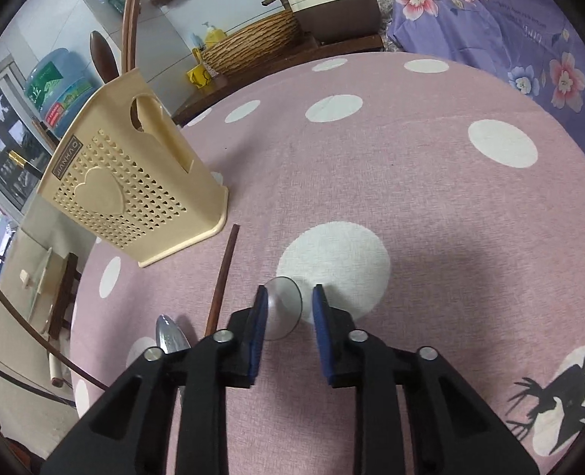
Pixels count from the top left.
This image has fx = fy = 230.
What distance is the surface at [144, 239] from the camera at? about 19.8 centimetres
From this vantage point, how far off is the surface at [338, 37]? about 44.5 centimetres
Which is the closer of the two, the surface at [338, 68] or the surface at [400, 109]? the surface at [400, 109]
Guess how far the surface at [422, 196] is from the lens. about 13.9 centimetres
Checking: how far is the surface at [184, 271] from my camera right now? about 19.6 centimetres
